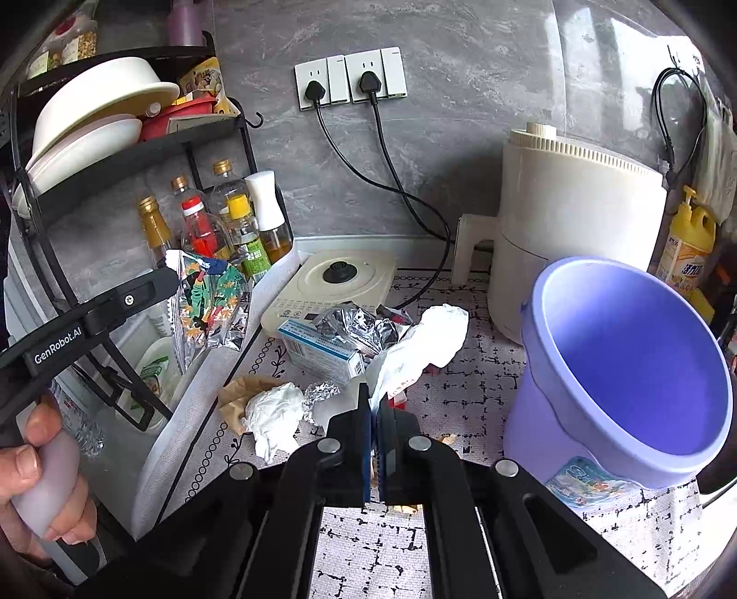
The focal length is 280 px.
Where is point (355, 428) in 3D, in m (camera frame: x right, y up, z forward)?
(-0.004, -0.038, 0.091)

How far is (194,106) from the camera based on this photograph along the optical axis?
0.877 feet

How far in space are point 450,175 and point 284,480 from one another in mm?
467

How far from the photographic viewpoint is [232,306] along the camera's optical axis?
0.19 metres

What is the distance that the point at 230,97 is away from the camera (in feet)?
1.15

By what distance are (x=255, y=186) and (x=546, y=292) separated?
0.44 metres

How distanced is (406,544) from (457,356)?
0.749ft

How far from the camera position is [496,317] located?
0.35 m

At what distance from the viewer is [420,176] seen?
422 millimetres

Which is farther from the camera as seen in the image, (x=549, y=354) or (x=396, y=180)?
(x=396, y=180)

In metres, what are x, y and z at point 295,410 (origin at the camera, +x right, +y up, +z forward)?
(-0.076, -0.098, 0.276)

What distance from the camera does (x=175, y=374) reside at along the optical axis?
0.34m

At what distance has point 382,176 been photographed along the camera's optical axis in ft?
1.43

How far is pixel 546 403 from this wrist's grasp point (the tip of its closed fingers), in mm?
107

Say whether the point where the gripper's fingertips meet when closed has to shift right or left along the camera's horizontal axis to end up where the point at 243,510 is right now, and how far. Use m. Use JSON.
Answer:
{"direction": "left", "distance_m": 0.031}

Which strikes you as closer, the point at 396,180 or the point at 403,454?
the point at 403,454

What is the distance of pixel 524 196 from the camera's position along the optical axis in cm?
23.0

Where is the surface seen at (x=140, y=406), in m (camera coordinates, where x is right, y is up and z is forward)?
(-0.303, -0.119, 0.271)

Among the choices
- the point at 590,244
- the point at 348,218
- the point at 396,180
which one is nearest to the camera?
the point at 590,244

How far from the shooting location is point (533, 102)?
0.934 ft

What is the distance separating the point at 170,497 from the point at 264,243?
1.401ft

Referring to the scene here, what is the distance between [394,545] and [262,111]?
634mm

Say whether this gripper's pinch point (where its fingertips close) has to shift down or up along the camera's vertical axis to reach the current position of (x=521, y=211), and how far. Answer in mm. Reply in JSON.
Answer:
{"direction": "up", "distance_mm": 142}

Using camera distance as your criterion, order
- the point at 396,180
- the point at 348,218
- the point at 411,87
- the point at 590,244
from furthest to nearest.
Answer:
the point at 348,218, the point at 396,180, the point at 411,87, the point at 590,244

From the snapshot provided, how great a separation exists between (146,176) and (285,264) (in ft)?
1.12

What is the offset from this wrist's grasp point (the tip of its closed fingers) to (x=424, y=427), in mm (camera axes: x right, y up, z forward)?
(57, -79, 143)
